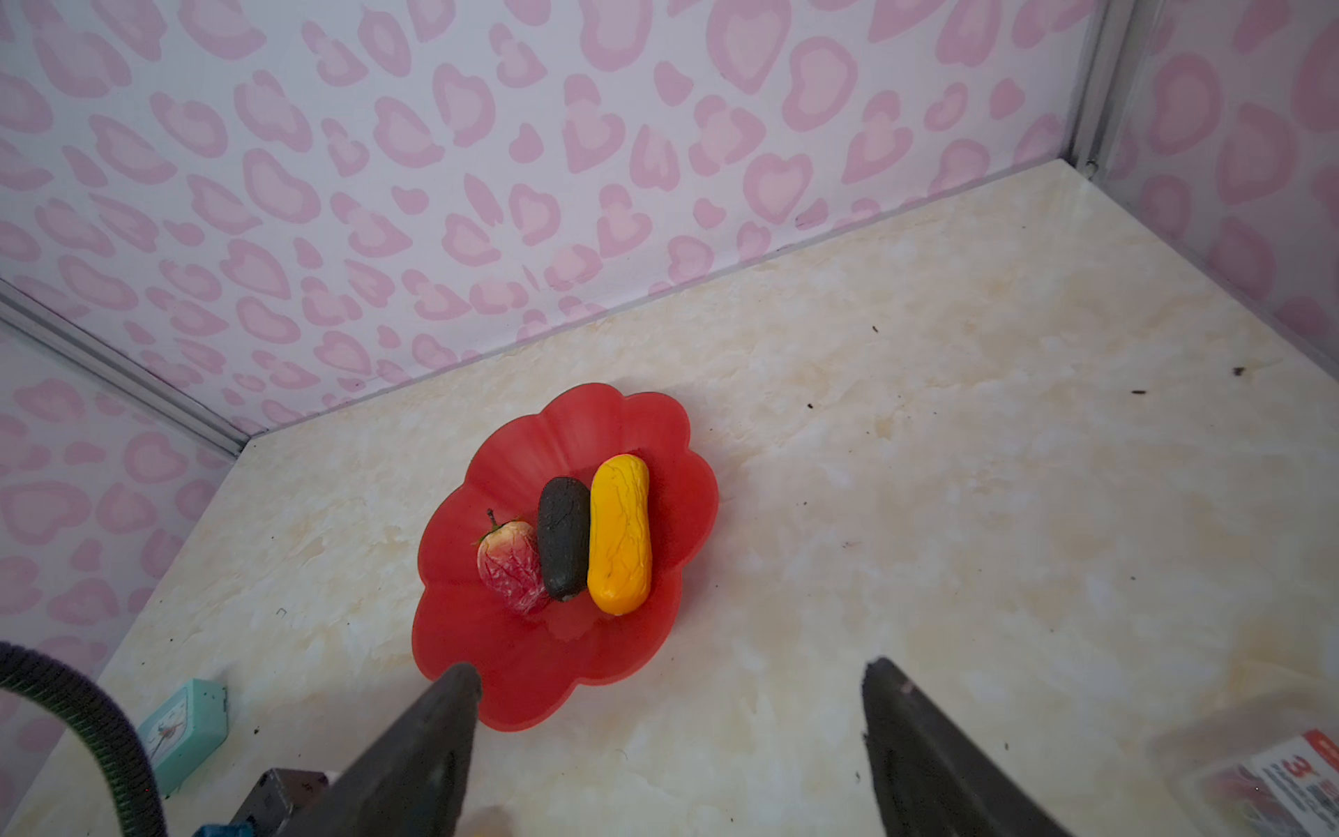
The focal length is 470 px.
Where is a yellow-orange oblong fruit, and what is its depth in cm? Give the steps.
Position in the image: (621, 530)
Edge pixels: (618, 615), (623, 454)
Apparent size = sqrt((623 - 618)**2 + (615 - 454)**2) = 161 px
True size ~ 11.4 cm
Distance = focal length * true size / apparent size = 470 * 11.4 / 161 = 33.3 cm
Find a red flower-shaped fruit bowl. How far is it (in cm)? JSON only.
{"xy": [555, 649], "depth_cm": 34.3}
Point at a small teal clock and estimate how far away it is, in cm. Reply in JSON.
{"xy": [183, 730], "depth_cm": 39.7}
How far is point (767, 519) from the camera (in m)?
0.35
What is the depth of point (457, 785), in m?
0.09
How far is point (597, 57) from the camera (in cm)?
42.5
